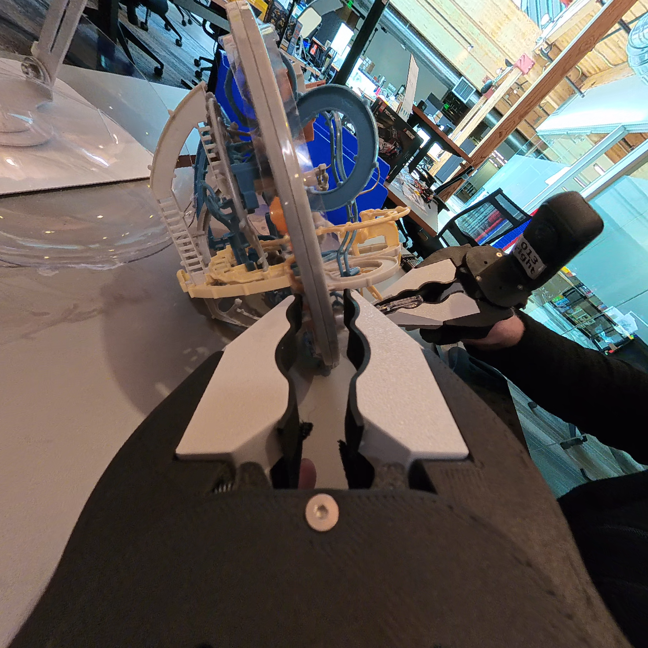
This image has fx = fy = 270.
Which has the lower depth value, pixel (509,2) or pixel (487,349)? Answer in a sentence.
Pixel (487,349) sits closer.
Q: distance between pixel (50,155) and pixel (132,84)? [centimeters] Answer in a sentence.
It's about 25.3cm.
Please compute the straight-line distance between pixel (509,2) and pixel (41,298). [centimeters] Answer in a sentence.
They're about 773.3cm apart.
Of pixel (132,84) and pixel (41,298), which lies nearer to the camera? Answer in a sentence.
It's pixel (41,298).
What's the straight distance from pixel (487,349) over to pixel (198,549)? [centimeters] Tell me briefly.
Just about 38.3cm.
